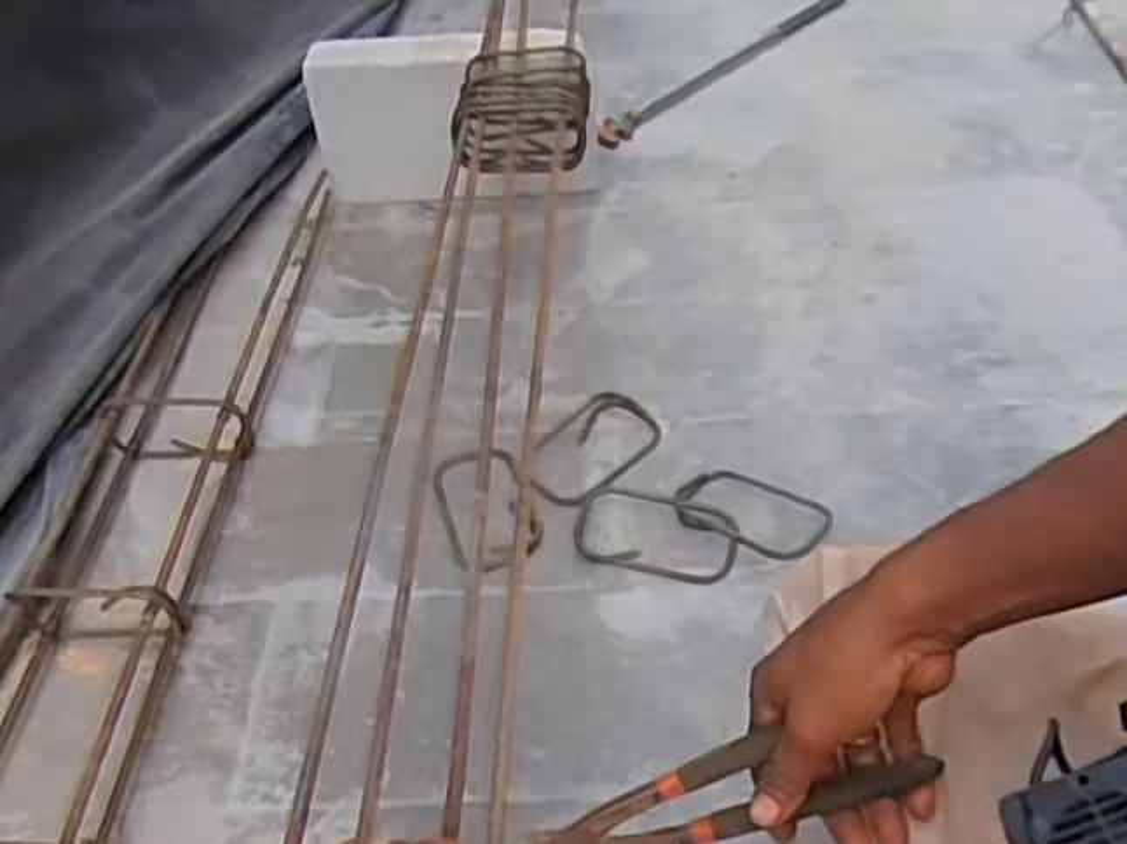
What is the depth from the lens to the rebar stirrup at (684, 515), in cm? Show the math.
Opposite edges: (573, 543), (739, 527)
Physical size across the view ≈ 15.4 cm
Apparent size = √((739 - 573)² + (543 - 527)²) = 167 px
Focal length ≈ 1090 px
Distance = focal length × physical size / apparent size = 1090 × 15.4 / 167 = 100.5 cm
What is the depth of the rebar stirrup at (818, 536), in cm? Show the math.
Opposite edges: (679, 487), (822, 540)
Physical size across the view ≈ 14.1 cm
Apparent size = √((822 - 679)² + (540 - 487)²) = 153 px
Distance = focal length × physical size / apparent size = 1090 × 14.1 / 153 = 100.5 cm
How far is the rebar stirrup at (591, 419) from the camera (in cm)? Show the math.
Opposite edges: (537, 491), (643, 406)
Physical size across the view ≈ 13.5 cm
Apparent size = √((643 - 537)² + (491 - 406)²) = 136 px
Distance = focal length × physical size / apparent size = 1090 × 13.5 / 136 = 108.2 cm
